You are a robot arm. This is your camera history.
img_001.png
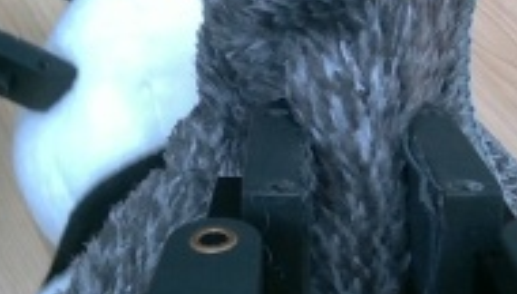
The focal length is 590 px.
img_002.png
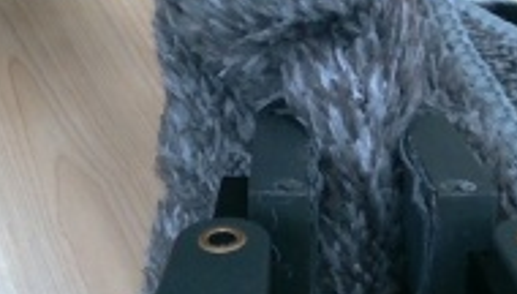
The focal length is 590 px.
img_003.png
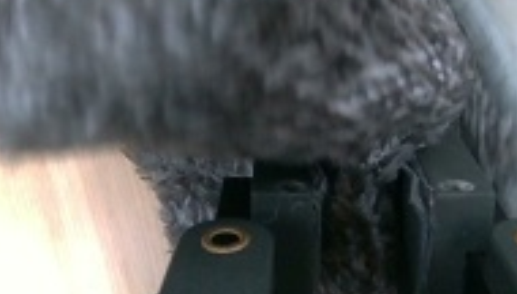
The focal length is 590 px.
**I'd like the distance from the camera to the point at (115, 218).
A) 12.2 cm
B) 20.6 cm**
B

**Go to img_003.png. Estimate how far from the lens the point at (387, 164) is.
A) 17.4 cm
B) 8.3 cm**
B

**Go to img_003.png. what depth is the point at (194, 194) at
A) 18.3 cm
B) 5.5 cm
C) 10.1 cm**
C

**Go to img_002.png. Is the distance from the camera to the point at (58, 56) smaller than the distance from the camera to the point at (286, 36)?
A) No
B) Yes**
A

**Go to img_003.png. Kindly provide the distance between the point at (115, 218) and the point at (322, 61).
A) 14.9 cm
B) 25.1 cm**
A

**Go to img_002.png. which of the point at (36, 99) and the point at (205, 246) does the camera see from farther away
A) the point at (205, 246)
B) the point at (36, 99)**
B

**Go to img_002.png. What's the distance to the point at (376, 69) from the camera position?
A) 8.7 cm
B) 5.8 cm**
A

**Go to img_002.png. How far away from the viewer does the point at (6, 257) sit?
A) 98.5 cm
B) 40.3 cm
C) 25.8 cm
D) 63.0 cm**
C

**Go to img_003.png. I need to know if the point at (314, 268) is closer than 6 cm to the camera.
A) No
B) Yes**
A

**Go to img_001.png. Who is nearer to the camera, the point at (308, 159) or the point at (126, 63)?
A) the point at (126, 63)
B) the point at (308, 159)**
B

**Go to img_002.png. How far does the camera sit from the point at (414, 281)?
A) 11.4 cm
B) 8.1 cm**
B

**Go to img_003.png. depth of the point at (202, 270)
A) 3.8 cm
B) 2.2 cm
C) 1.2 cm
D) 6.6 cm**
D

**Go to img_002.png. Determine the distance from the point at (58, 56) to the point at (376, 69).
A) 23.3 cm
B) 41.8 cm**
A

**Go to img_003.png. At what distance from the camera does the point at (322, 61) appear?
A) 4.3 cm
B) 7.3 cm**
B

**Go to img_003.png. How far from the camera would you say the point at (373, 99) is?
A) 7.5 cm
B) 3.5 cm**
A

